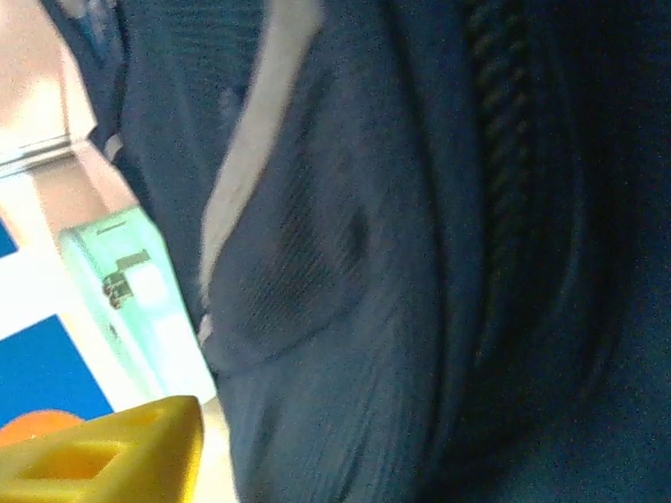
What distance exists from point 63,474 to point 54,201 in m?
0.76

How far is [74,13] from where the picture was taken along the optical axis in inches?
10.60

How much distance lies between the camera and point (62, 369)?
2.088ft

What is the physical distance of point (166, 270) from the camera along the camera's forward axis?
1.663 ft

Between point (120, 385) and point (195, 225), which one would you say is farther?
point (120, 385)

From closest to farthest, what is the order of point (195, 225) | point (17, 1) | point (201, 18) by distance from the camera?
point (201, 18), point (195, 225), point (17, 1)

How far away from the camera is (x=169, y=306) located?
49.4 cm

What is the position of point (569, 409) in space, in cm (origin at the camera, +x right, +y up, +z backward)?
(4.2, -2.9, -8.1)

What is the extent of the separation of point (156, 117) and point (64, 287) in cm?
59.7

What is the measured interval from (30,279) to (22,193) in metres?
0.14

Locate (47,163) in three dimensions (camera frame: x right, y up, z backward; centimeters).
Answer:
(-45.9, 14.0, -70.9)

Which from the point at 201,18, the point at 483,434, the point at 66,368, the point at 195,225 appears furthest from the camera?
the point at 66,368

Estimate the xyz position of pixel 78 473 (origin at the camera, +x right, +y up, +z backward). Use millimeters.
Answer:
(-42, -36, -72)

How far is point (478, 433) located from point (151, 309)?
45.8 cm

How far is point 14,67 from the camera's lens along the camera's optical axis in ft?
1.77

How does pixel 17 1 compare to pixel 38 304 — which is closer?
pixel 17 1

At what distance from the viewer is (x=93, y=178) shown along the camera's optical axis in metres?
0.67

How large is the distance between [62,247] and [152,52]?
435mm

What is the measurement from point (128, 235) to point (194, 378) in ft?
0.58

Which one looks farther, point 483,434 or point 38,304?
point 38,304

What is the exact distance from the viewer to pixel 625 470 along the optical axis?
0.07 m

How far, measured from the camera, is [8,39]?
50.3 centimetres

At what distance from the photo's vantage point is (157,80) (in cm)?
17.4
